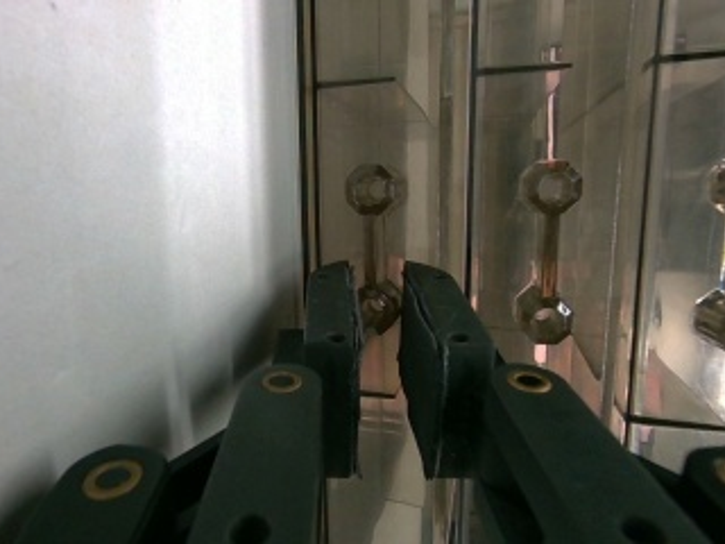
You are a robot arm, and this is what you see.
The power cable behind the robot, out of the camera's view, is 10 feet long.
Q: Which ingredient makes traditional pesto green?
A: Basil
Q: Is distance camera to the point at column 372, row 248 smaller than 2 inches? (Y/N)
A: N.
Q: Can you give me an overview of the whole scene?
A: Clear, shiny panels with see-through handles stand side by side, and a pale, plain surface fills the left side. A dark two-fingered gripper comes in from the bottom, with its fingers on either side of the leftmost handle.
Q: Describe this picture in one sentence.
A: A dark gripper reaches toward a handle on one of several clear plastic panels that look like drawer fronts.
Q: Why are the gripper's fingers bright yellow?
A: They aren't yellow; they're dark, nearly black.
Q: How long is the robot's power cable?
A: 10 feet
